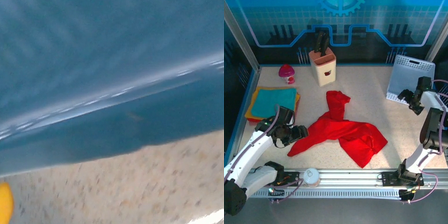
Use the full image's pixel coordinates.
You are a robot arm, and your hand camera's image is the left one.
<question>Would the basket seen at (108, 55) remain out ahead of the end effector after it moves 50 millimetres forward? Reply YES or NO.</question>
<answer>YES</answer>
